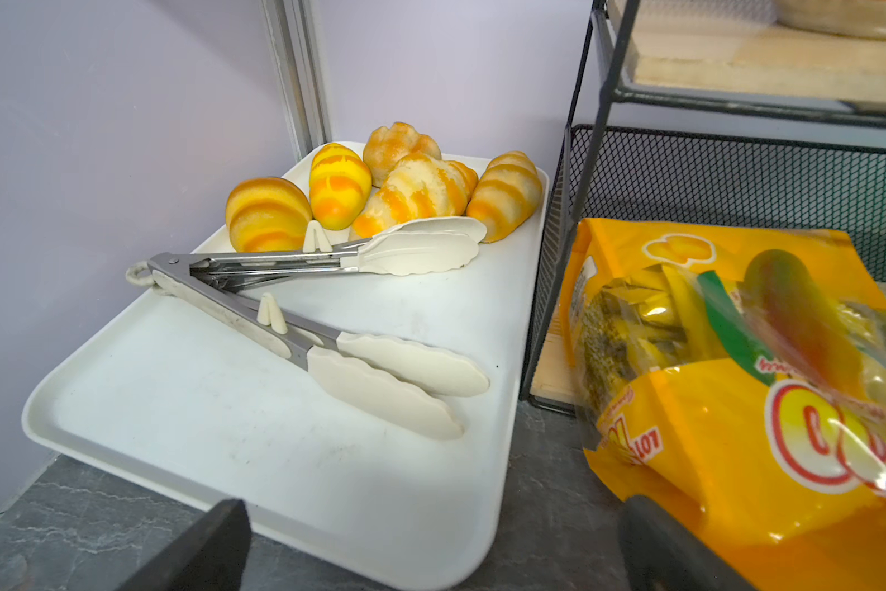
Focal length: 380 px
Carrying the white tray located at (230, 411) to the yellow snack bag located at (724, 441) means a horizontal move to the right in the frame.
The depth of the white tray located at (230, 411) relative to the yellow snack bag located at (724, 441), from the camera's perspective: farther.
